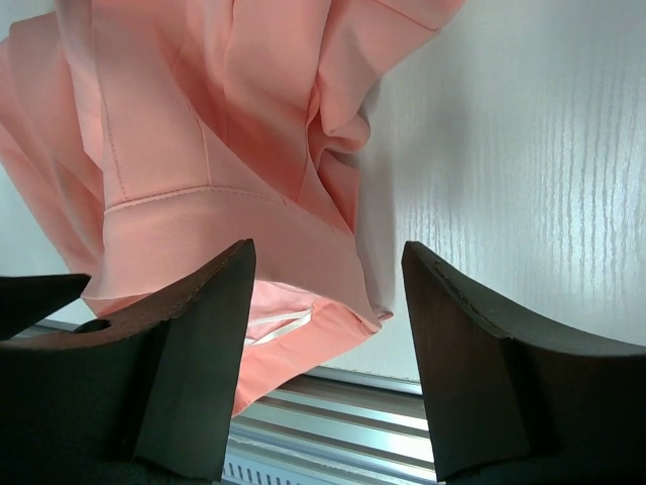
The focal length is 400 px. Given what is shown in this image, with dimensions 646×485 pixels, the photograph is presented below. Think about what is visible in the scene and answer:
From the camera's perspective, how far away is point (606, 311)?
22.5cm

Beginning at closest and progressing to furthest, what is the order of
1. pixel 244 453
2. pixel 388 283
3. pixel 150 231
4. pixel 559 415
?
pixel 559 415
pixel 150 231
pixel 388 283
pixel 244 453

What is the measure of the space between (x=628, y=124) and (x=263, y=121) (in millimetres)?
188

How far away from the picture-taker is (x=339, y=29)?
188mm

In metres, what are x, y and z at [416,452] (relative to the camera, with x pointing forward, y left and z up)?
(0.302, -0.068, -0.159)

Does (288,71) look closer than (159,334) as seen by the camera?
No

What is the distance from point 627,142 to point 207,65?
0.719 ft

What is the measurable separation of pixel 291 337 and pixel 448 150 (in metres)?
0.18

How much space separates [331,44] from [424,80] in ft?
0.22

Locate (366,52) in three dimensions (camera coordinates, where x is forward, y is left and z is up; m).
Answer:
(0.205, -0.020, 0.101)

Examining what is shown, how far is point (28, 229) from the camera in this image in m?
0.43

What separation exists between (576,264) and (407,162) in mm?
115

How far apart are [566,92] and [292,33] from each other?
0.476ft

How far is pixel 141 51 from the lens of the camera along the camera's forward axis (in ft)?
0.58

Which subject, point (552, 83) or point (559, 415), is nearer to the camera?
point (559, 415)

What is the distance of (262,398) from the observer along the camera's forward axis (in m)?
0.35

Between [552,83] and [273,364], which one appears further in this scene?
[273,364]

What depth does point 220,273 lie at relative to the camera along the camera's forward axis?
0.355 feet

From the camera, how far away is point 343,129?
23.3cm

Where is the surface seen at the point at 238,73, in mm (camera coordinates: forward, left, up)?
(196, 44, 86)

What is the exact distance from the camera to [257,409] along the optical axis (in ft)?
1.17

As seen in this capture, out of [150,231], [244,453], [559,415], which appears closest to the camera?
[559,415]

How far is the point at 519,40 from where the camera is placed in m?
0.21
